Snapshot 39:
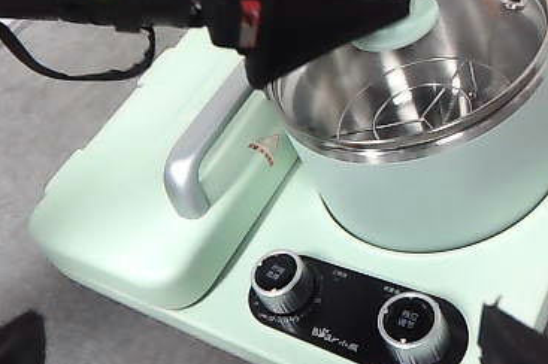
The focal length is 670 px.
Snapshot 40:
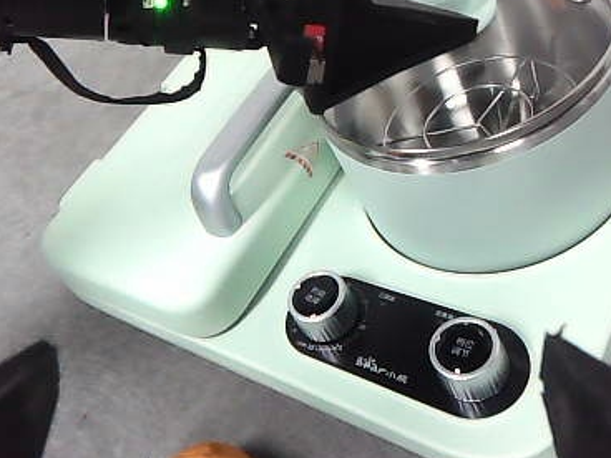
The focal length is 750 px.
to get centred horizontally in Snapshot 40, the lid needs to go left.
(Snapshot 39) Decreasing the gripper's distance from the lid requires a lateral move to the right.
